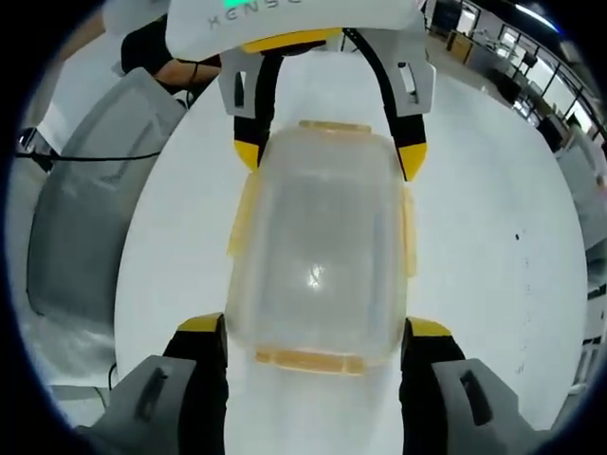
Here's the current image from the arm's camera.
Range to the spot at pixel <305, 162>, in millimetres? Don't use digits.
one hundred sixty-seven millimetres
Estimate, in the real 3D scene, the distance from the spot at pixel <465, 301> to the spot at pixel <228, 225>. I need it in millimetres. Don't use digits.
two hundred seventy-eight millimetres
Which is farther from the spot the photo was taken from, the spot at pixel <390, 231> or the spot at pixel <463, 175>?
the spot at pixel <463, 175>
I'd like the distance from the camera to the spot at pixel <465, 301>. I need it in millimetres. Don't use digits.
one hundred sixty-five millimetres
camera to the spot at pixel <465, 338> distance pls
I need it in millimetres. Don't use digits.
one hundred fifty millimetres
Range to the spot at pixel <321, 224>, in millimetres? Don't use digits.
one hundred fifty-six millimetres
